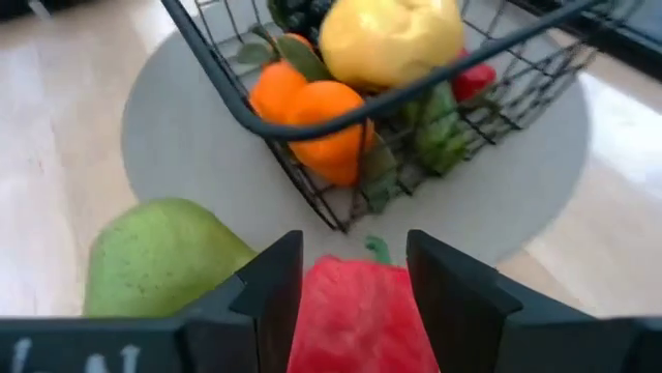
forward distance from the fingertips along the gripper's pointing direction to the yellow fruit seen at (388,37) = 0.086 m
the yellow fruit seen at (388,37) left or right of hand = right
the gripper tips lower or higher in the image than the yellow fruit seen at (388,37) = lower
